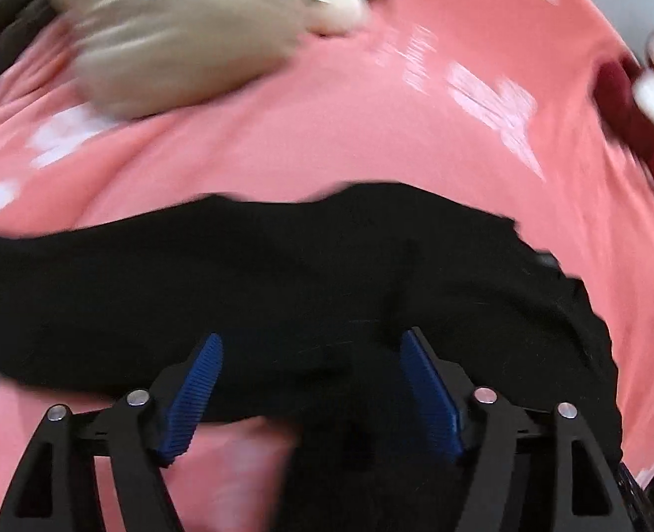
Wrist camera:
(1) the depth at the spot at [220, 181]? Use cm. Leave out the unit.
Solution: 19.9
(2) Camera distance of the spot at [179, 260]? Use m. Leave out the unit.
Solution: 0.141
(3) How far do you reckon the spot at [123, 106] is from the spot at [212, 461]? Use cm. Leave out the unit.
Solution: 29.8
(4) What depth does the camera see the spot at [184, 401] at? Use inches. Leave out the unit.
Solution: 3.0
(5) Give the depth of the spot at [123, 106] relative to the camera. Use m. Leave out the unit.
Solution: 0.216
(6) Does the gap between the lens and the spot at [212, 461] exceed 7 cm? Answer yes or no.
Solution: yes
